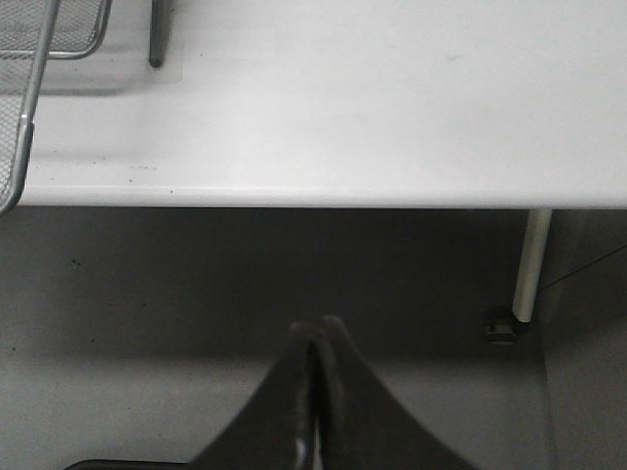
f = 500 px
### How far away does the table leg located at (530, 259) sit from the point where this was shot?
The camera sees the table leg located at (530, 259) at a depth of 906 millimetres.

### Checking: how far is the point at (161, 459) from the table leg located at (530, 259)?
The point at (161, 459) and the table leg located at (530, 259) are 821 millimetres apart.

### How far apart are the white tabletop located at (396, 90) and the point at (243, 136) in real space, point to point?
A straight line from the white tabletop located at (396, 90) to the point at (243, 136) would be 128 millimetres long.

